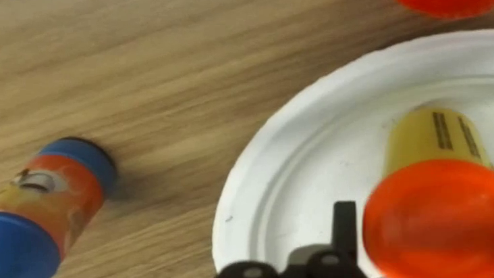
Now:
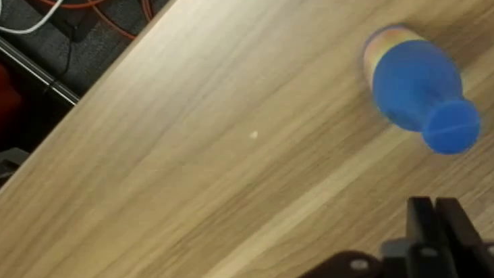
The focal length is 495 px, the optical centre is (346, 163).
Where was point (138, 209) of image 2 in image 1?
out of view
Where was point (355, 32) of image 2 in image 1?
[11, 82]
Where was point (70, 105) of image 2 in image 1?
out of view
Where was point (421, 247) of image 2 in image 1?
on the gripper
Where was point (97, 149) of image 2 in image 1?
out of view
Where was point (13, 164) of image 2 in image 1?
out of view
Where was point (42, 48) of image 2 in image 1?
out of view
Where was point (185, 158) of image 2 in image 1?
out of view
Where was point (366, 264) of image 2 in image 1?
on the gripper
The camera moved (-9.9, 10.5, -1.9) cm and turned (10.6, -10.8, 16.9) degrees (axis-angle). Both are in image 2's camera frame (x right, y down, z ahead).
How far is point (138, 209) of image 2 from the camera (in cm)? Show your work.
Match in image 1: out of view, so can't triangulate
Depth by eye ≈ 29.1 cm
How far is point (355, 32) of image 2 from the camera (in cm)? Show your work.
Match in image 1: (11, 82)
Lens distortion: small
With the camera's turn undone = (11, 82) rotated by (-10.6, 10.8, -16.9) degrees = (136, 255)
Shift in y = 255 − 32 = 223 px
Pixels from centre = 255 − 163 = 92 px
Depth = (focal length × move down − pixels from centre × move ahead) / shift = (495 × 10.5 − 92 × (-1.9)) / 223 = (5197.5 − (-174.8)) / 223 = 5372.3 / 223 = 24.1 cm
